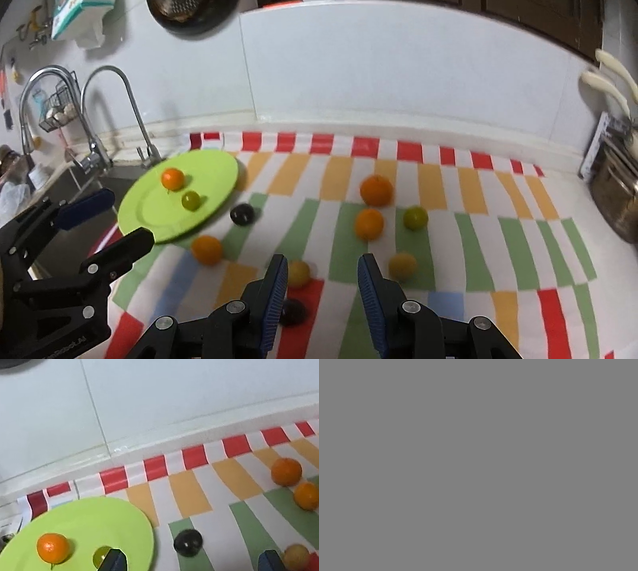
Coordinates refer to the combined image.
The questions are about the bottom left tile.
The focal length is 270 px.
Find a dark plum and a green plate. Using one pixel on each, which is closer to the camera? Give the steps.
Dark plum: pixel (188, 541), depth ≈ 26.7 cm
Green plate: pixel (108, 522), depth ≈ 33.0 cm
Compare the depths: 26.7 < 33.0
Closer: dark plum
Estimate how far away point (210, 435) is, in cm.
44.7
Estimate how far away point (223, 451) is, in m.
0.446
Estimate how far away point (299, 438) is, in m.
0.456
